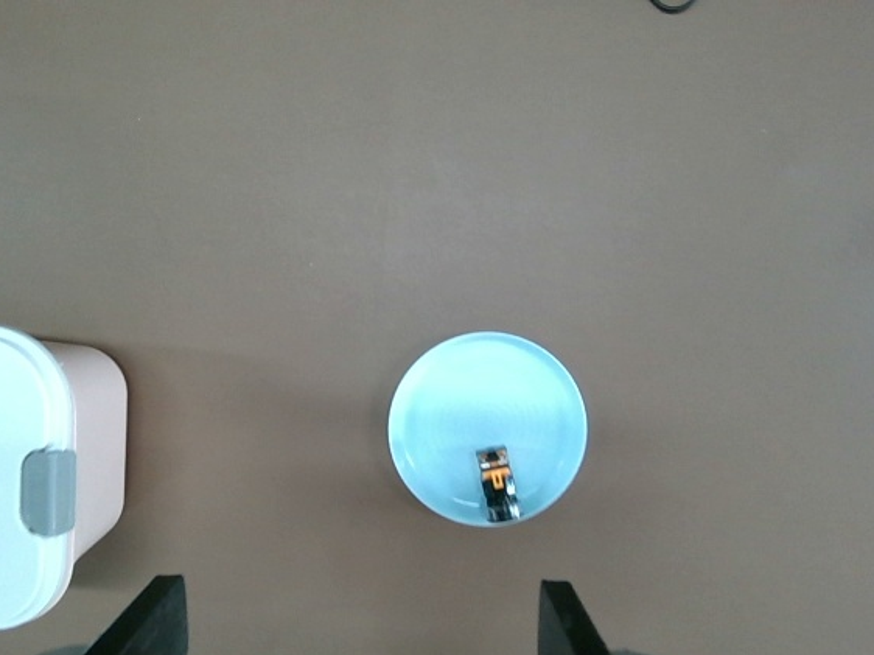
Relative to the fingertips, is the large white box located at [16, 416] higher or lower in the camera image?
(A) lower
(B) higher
B

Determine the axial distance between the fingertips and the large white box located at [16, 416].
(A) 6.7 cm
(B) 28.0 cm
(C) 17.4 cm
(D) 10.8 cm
B

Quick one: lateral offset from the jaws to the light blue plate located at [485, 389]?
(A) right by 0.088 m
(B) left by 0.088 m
A

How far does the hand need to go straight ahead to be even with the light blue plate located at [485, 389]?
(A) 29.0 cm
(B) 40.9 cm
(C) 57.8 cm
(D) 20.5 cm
B

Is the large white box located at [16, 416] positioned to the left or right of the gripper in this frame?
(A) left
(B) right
A

